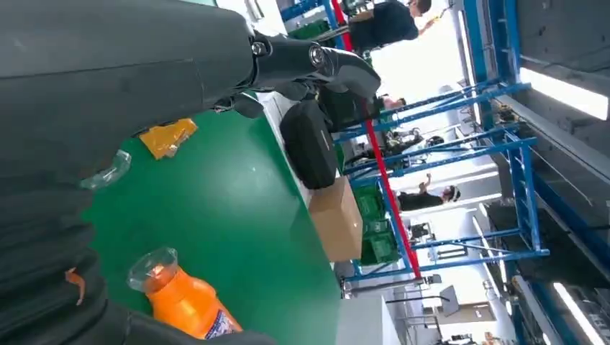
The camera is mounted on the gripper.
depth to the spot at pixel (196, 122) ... 0.58 meters
